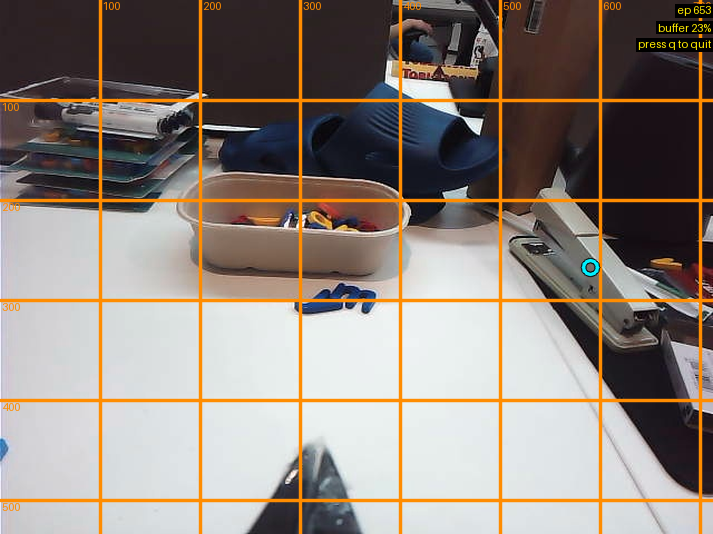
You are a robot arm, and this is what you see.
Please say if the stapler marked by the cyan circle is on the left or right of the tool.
Right
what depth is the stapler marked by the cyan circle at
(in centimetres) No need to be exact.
Roughly 39 centimeters
